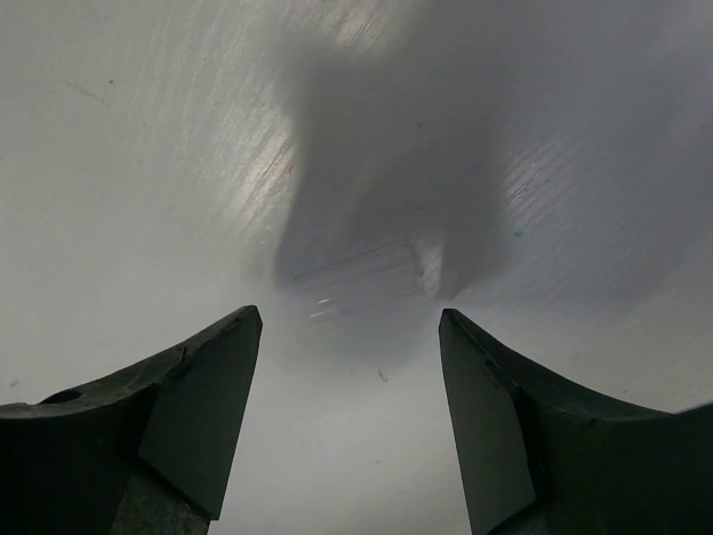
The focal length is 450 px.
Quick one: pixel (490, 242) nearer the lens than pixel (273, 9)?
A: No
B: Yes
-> A
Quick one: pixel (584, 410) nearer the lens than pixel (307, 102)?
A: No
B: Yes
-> B
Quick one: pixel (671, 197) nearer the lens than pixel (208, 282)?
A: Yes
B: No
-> A
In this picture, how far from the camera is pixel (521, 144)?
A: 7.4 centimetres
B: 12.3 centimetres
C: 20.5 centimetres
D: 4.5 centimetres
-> B
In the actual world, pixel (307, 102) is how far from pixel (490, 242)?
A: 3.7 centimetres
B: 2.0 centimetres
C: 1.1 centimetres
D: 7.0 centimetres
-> D
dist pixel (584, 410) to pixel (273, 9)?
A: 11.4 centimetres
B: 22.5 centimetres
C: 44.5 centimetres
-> A
